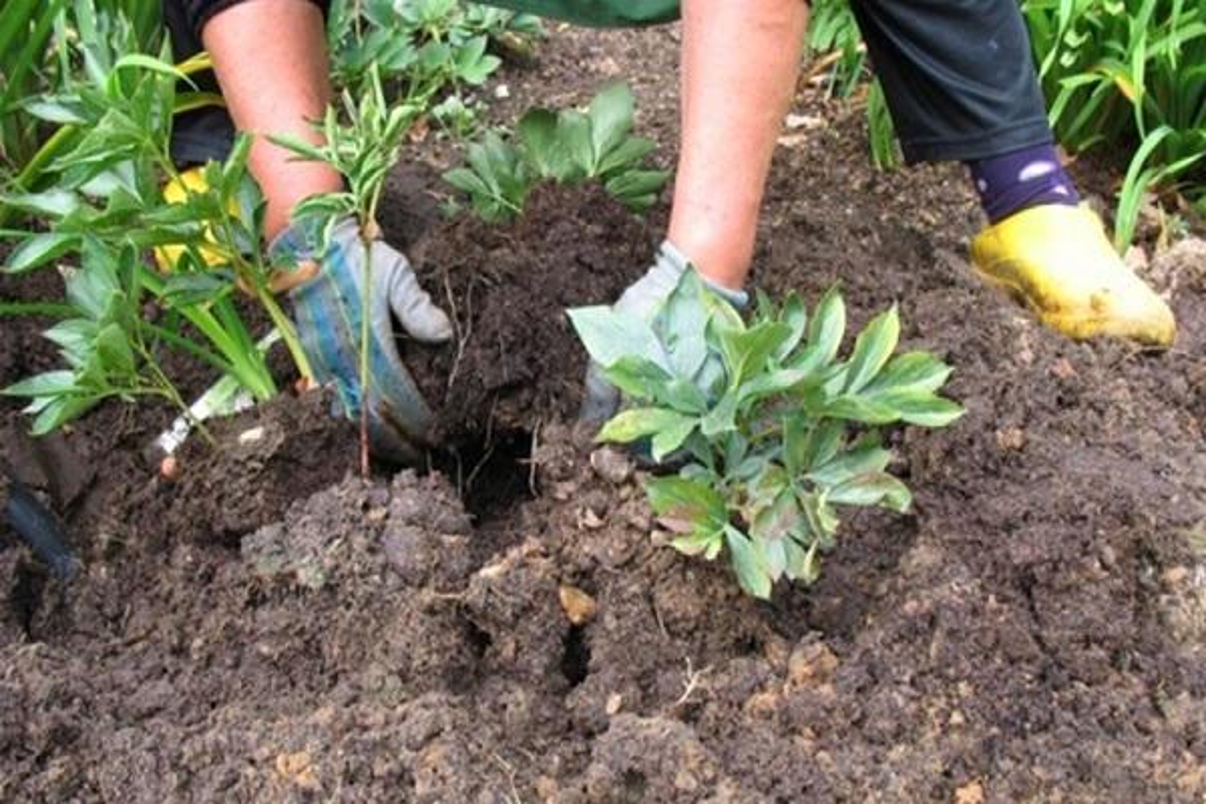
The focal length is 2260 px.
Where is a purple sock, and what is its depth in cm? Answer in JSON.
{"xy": [1022, 181], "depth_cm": 191.8}
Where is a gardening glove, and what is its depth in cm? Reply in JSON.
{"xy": [342, 322], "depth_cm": 173.4}
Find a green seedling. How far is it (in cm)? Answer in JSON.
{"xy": [360, 195], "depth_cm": 154.8}
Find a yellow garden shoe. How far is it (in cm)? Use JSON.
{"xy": [1070, 276], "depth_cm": 187.8}
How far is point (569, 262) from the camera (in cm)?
177.2
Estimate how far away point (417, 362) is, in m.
1.769
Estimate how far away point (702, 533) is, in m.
1.520
